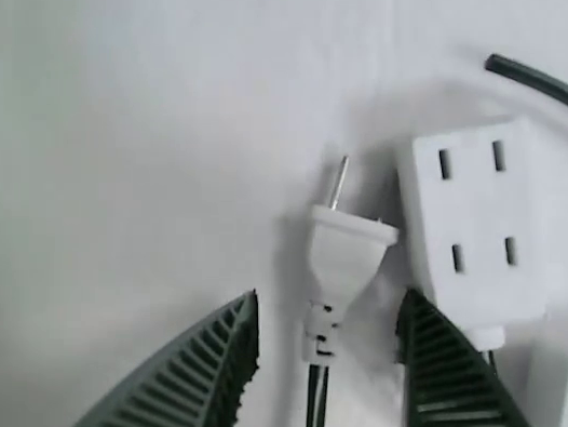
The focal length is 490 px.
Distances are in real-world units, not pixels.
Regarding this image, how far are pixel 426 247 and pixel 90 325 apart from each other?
99 mm

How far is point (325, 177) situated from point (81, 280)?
3.05 inches

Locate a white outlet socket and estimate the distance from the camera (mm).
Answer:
[477,222], 120 mm

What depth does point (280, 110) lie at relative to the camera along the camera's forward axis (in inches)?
5.29

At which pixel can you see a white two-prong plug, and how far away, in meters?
(346, 255), 0.130 meters

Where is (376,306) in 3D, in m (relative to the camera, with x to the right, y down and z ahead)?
(0.026, 0.027, 0.140)

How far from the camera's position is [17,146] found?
0.459 feet

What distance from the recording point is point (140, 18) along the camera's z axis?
133 millimetres

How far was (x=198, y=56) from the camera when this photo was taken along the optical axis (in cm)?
13.4

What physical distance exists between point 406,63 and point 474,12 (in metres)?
0.02

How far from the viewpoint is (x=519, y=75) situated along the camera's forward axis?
0.13 meters

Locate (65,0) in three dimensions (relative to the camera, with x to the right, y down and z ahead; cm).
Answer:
(-6.0, -5.9, 13.5)

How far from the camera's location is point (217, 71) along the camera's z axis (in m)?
0.13

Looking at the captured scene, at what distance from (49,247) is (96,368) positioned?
0.04 meters

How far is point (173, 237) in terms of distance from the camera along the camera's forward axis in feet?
0.46

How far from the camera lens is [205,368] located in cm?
9.9
